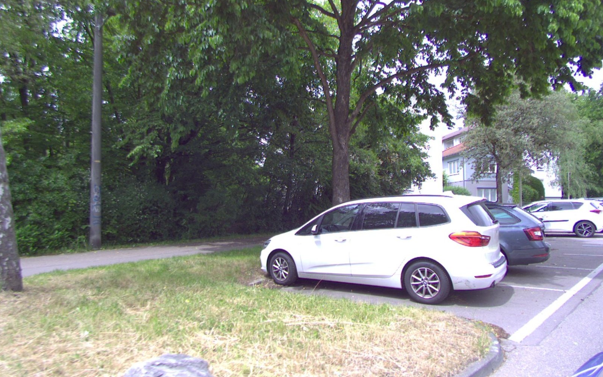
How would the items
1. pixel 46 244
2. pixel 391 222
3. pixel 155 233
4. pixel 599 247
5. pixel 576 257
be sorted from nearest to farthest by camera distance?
1. pixel 391 222
2. pixel 576 257
3. pixel 46 244
4. pixel 599 247
5. pixel 155 233

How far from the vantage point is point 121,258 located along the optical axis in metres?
9.35

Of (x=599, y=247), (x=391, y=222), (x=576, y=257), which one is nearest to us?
(x=391, y=222)

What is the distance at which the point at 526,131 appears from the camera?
19800 mm

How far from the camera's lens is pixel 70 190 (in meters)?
11.2

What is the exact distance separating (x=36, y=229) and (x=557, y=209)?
18.5 m

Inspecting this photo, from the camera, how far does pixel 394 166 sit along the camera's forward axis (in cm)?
2208

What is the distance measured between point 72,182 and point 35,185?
100 cm

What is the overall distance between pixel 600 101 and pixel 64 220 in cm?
5498

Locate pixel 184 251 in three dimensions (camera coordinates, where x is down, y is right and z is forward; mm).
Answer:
(1747, -3347, 10503)

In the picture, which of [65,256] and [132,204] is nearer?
[65,256]

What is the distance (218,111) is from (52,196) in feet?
18.6

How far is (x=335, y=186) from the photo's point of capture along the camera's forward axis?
452 inches

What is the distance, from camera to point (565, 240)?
13.2 m

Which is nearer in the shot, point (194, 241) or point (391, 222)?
point (391, 222)

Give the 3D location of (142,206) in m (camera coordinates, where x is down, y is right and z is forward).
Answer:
(0.61, -5.66, 12.97)

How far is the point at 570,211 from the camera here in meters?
15.2

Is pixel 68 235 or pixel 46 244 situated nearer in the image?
pixel 46 244

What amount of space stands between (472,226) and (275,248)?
370 cm

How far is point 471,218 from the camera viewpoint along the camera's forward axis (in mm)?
5527

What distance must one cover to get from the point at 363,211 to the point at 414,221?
93 cm

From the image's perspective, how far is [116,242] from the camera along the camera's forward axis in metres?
12.3

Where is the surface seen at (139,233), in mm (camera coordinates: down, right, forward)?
(1528, -5785, 13009)
